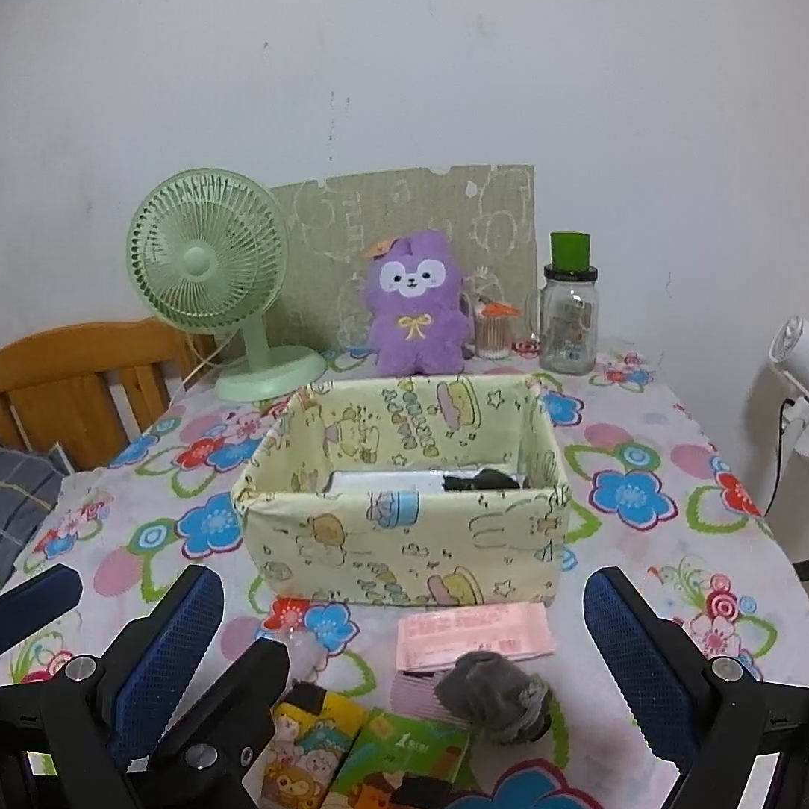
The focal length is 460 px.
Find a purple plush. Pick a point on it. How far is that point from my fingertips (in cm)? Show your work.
Where the fingertips would meet: at (406, 569), depth ~ 12.9 cm
Purple plush: at (418, 304), depth ~ 58.8 cm
Forward = object depth - fingertip depth = 58.8 - 12.9 = 45.9 cm
Right of the fingertips ~ 2.0 cm
Down from the fingertips ~ -22.0 cm
Total distance = sqrt(forward**2 + right**2 + down**2) = sqrt(45.9**2 + 2.0**2 + (-22.0)**2) = 50.9 cm
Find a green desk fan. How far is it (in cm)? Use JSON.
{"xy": [212, 267], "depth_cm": 47.7}
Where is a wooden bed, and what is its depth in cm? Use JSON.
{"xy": [70, 386], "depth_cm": 82.3}
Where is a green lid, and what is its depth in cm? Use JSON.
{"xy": [570, 251], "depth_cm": 51.0}
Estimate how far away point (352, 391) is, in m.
0.37
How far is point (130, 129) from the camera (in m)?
0.56
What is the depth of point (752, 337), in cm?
63.9
